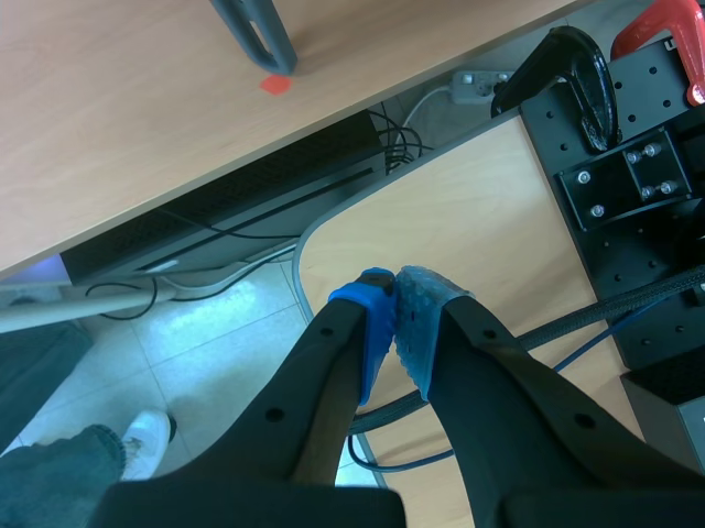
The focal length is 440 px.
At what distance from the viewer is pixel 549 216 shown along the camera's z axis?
0.374m

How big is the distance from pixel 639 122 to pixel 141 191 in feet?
1.478

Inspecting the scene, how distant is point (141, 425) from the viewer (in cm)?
102.7

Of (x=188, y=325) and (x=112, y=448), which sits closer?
(x=112, y=448)

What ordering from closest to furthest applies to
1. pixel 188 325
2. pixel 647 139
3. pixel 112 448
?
pixel 647 139 < pixel 112 448 < pixel 188 325

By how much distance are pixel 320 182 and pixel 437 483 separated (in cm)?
39.4

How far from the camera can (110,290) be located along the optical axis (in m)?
0.928

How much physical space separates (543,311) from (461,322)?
0.316 meters

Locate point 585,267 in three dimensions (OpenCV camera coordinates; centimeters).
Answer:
(19.8, -0.4, 37.2)

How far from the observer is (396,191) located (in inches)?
15.02

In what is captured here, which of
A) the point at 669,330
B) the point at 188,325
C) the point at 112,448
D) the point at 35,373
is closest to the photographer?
the point at 669,330

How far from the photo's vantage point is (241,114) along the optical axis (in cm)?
40.5

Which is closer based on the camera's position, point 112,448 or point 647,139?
point 647,139

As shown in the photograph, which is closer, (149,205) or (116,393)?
(149,205)

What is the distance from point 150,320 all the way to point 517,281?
1049 mm

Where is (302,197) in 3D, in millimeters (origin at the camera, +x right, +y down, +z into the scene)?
(-78, -109, 628)

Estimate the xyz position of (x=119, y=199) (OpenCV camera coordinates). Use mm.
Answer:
(-230, -71, 419)

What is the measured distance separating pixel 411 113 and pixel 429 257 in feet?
2.617

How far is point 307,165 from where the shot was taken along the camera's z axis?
22.08 inches

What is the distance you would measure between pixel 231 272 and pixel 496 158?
884 millimetres

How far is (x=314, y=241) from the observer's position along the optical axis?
0.389m

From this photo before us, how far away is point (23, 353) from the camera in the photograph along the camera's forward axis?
965 mm

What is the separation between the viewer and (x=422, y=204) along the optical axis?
380 millimetres
